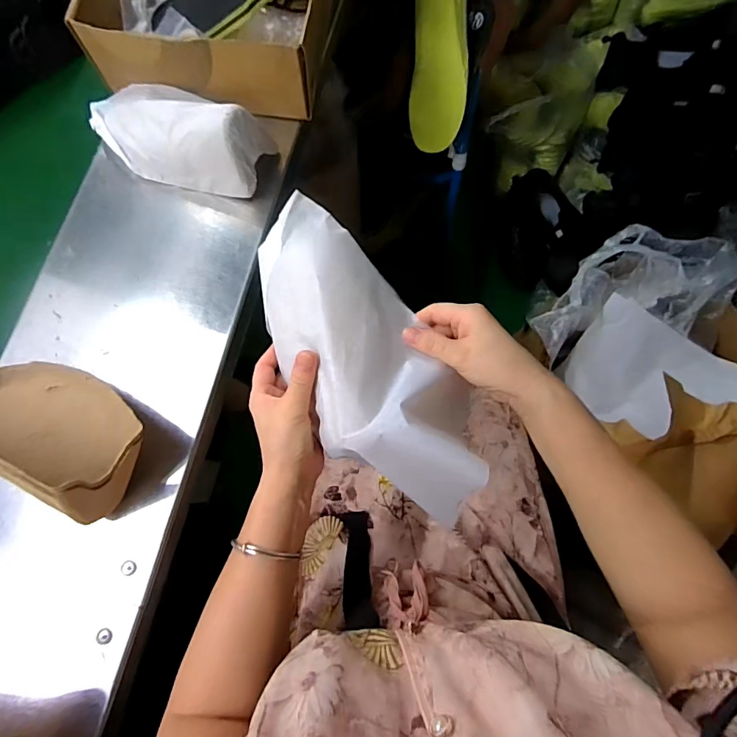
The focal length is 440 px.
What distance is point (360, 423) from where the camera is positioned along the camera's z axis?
0.352 metres

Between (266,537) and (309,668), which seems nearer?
(309,668)

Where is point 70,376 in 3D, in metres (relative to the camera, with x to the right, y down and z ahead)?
(-0.315, 0.008, 0.465)

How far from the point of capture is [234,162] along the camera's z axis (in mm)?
491

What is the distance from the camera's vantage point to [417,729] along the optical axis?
0.902 feet

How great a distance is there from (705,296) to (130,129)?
94.0cm

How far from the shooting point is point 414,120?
32.38 inches

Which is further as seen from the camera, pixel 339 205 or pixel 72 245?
pixel 339 205

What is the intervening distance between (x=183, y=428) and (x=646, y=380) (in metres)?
0.822

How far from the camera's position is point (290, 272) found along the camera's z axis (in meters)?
0.382

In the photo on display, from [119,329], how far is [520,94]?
1.441 m

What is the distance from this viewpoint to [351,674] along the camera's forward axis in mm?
299

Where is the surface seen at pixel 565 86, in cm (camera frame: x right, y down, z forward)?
(54.4, -77.7, 121.6)

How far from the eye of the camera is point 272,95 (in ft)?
1.728

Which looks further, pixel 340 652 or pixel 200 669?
pixel 200 669

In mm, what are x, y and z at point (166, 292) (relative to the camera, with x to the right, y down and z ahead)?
(-233, -88, 508)

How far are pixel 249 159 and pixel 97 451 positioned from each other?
34.9 centimetres

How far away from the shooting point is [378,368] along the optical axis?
1.244ft

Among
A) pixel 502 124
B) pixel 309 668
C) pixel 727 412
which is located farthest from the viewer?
pixel 502 124

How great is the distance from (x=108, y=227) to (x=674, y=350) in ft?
3.136

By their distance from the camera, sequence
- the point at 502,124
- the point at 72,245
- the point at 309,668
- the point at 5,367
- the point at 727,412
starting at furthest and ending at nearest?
the point at 502,124, the point at 727,412, the point at 72,245, the point at 5,367, the point at 309,668

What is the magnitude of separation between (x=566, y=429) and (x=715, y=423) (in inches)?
23.14

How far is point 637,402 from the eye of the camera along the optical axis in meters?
0.845
